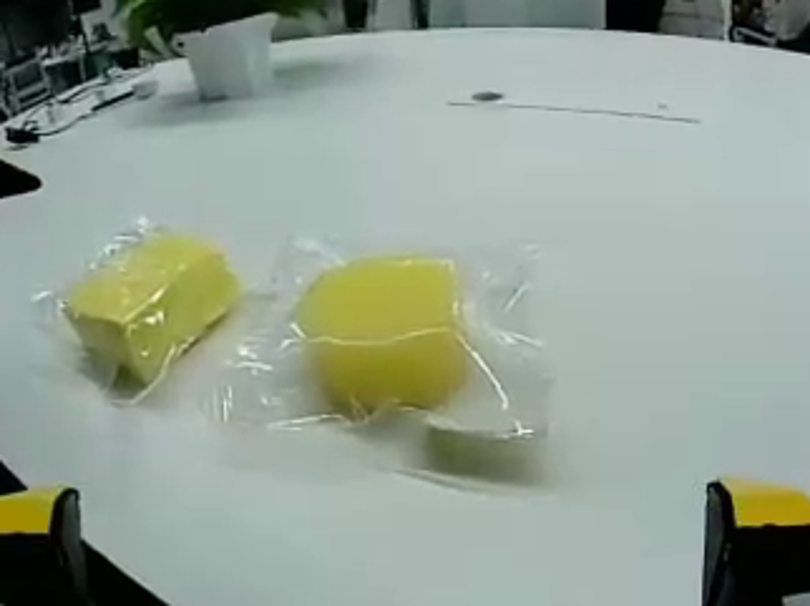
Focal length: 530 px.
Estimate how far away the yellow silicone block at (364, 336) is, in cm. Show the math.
True size ≈ 6.4 cm
Edges: (308, 344), (458, 325)
Size in pixels = √((458 − 308)² + (344 − 325)²) = 151 px
Distance from the camera = focal length × true size ÷ size in pixels = 530 × 6.4 ÷ 151 = 22.5 cm
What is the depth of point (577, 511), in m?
0.173
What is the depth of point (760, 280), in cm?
26.2
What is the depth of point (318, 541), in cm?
17.9
